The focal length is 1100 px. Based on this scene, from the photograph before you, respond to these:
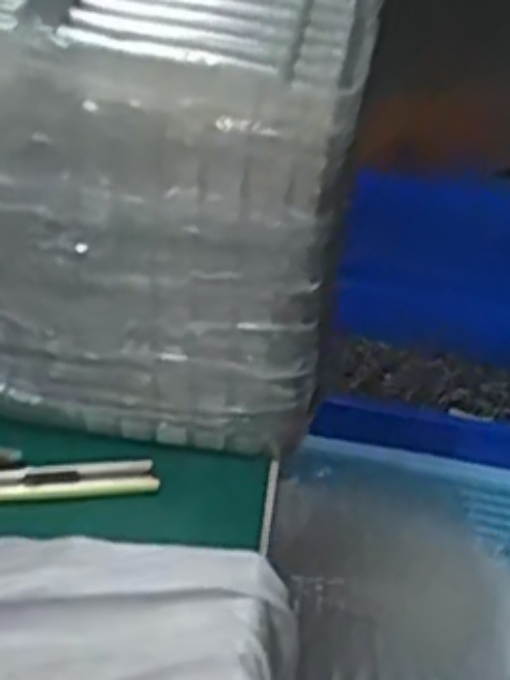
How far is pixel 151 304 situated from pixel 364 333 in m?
1.060

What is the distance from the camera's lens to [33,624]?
18.90 inches

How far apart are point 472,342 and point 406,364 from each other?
97mm

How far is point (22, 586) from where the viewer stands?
1.616ft

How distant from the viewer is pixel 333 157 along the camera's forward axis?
1.579 feet

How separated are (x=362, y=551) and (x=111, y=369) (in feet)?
1.428

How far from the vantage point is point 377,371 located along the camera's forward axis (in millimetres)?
1603

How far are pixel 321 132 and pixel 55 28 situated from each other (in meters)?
0.120

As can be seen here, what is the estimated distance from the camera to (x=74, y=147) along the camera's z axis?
49.2 cm

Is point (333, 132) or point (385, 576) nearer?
point (333, 132)

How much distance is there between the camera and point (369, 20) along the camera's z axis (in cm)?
50.2

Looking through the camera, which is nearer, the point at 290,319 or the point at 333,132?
the point at 333,132

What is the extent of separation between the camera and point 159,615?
1.610 feet

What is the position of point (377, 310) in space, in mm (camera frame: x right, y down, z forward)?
(170, -40, 1548)

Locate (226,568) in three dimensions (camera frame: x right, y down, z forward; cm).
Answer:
(-1.3, 10.8, 51.1)

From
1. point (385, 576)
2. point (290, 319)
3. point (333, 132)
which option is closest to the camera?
point (333, 132)

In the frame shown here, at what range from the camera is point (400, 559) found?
92.8cm

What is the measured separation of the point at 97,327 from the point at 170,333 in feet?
0.122

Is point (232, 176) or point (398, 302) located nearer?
point (232, 176)

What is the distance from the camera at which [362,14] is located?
506mm

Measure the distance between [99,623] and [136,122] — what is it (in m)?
0.223

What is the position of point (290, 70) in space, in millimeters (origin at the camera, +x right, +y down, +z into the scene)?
(15, -113, 473)

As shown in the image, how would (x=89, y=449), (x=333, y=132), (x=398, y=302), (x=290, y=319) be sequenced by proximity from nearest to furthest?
(x=333, y=132) < (x=290, y=319) < (x=89, y=449) < (x=398, y=302)
